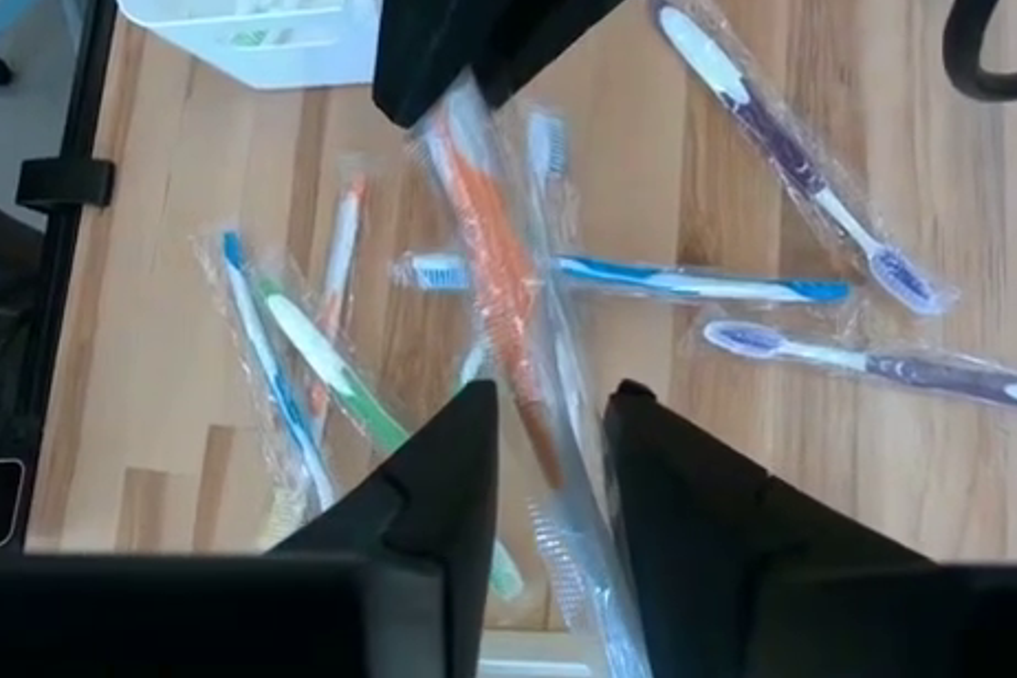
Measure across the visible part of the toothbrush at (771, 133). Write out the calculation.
Real size ≈ 18.6 cm
Edge pixels: (652, 1), (933, 314)
Size in pixels = √((933 − 652)² + (314 − 1)²) = 421 px
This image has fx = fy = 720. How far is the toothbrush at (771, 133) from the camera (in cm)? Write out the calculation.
Depth = focal length × real size / size in pixels = 720 × 18.6 / 421 = 31.8 cm
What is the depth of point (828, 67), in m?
0.317
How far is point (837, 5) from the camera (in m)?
0.320
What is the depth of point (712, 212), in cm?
31.8
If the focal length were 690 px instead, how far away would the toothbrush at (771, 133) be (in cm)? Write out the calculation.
Depth = focal length × real size / size in pixels = 690 × 18.6 / 421 = 30.5 cm
